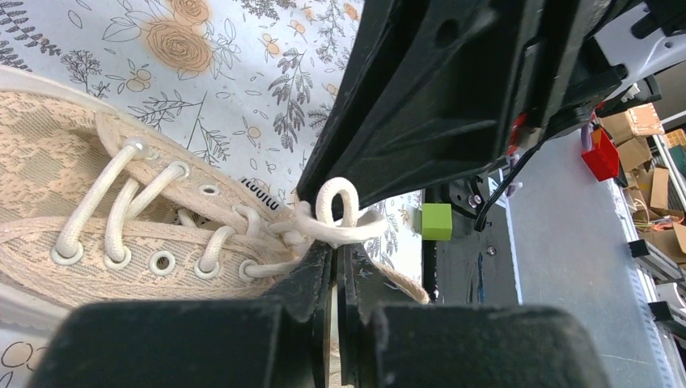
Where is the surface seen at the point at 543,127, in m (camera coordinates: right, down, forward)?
(0.081, -0.029, 0.141)

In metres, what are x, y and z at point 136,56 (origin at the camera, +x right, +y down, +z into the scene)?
(-0.133, -0.090, 0.221)

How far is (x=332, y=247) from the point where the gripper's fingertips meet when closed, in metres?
0.03

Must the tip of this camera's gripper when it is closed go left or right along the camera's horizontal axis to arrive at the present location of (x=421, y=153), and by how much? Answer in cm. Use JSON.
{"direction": "right", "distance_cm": 3.3}

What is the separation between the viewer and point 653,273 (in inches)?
25.89

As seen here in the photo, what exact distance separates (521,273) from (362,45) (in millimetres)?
349

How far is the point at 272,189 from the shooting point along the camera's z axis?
0.797ft

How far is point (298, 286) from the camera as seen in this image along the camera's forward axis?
3.42 inches

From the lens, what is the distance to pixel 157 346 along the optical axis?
31 millimetres

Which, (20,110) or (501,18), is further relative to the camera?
(20,110)

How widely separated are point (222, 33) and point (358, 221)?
0.22 meters

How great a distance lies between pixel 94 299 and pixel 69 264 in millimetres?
15

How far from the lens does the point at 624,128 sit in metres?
2.56

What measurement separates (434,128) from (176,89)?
181 millimetres

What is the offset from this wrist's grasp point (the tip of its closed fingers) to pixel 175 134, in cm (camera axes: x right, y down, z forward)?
(-10.4, -5.8, 6.7)

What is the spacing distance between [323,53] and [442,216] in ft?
0.62

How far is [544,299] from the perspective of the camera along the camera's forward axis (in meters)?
0.40

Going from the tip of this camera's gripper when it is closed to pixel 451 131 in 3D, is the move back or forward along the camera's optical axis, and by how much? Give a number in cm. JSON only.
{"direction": "back", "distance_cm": 1.9}

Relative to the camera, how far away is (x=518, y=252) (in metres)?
0.40

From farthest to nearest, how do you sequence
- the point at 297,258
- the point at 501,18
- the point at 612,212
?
the point at 612,212
the point at 297,258
the point at 501,18

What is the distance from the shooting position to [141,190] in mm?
141

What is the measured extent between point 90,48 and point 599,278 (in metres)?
0.65

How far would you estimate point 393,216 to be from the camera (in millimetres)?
305

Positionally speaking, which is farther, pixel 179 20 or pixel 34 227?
pixel 179 20

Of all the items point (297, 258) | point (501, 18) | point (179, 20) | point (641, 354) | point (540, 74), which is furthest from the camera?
point (641, 354)

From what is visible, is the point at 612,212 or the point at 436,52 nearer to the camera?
the point at 436,52

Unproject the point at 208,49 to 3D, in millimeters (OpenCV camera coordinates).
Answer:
(-101, -110, 256)
